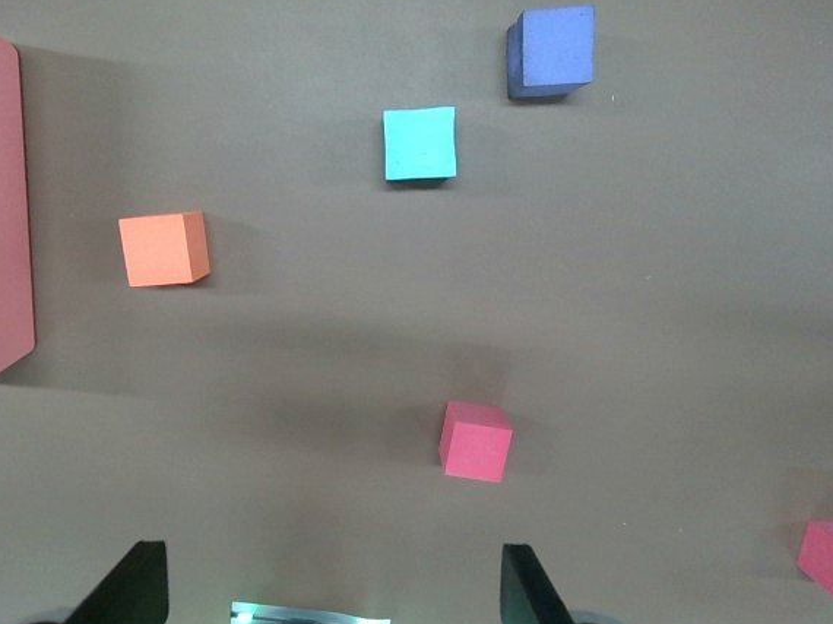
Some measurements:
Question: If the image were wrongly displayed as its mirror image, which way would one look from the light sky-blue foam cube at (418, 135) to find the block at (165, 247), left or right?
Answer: right

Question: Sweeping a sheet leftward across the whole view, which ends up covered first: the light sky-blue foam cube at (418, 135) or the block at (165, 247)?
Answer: the light sky-blue foam cube

